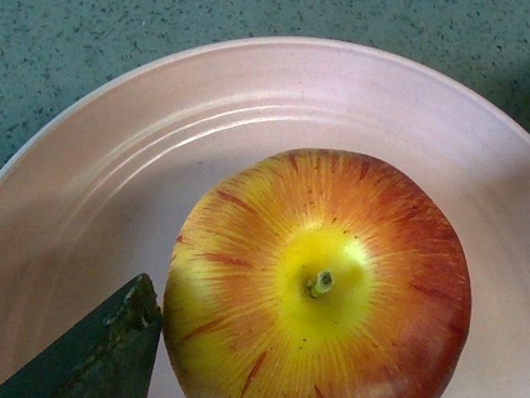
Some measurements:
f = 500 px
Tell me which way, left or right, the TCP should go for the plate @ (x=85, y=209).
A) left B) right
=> A
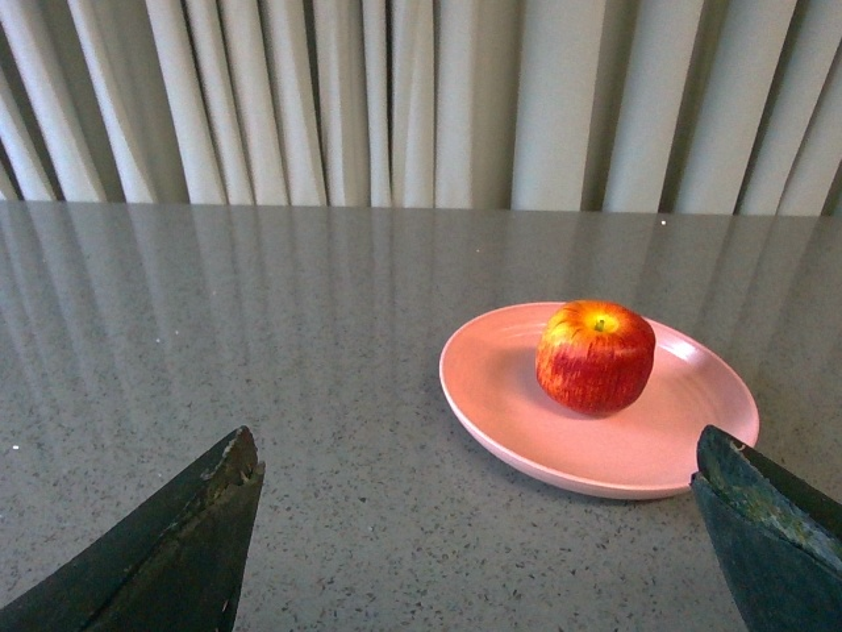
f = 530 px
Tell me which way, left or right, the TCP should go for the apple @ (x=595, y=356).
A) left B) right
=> B
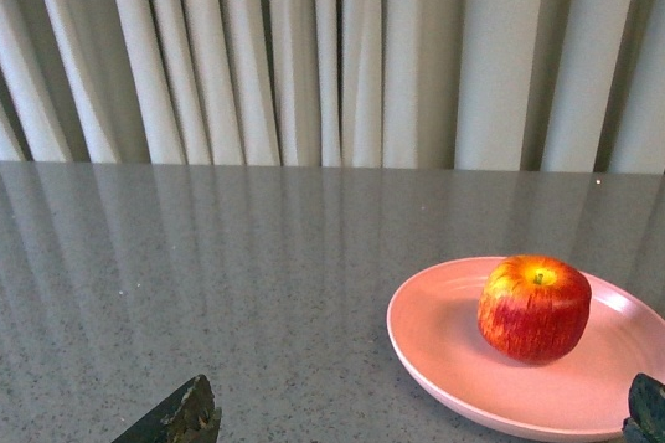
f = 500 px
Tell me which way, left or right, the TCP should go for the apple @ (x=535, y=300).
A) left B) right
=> B
